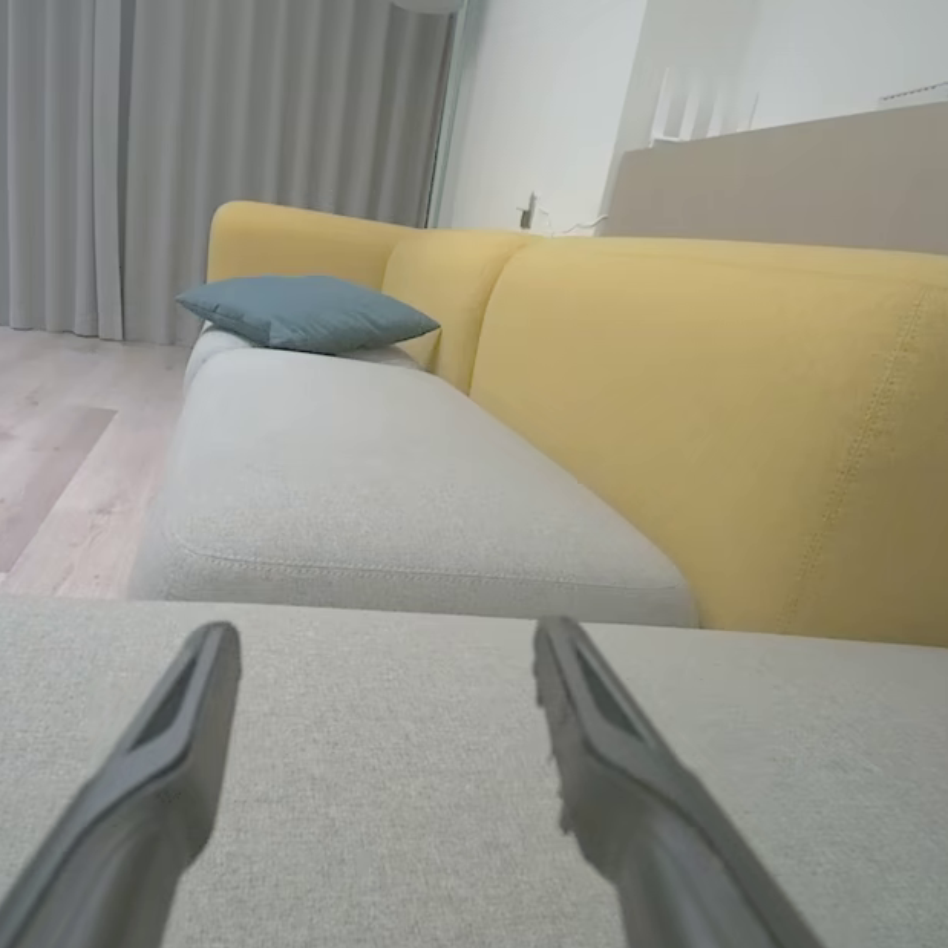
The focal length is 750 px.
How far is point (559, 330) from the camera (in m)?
1.266
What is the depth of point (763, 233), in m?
1.256
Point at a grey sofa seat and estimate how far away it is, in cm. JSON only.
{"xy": [357, 496], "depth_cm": 76.1}
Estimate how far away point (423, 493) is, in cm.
78.9
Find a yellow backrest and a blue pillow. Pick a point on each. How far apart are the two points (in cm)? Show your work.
Yellow backrest: at (827, 409), depth ≈ 68.0 cm
Blue pillow: at (290, 313), depth ≈ 168.5 cm
Gap across the image ≈ 75.8 cm
Depth gap = 168.5 − 68.0 = 100.5 cm
Straight-line distance = √(gap across the image² + depth gap²) = √(75.8² + 100.5²) = 125.9 cm
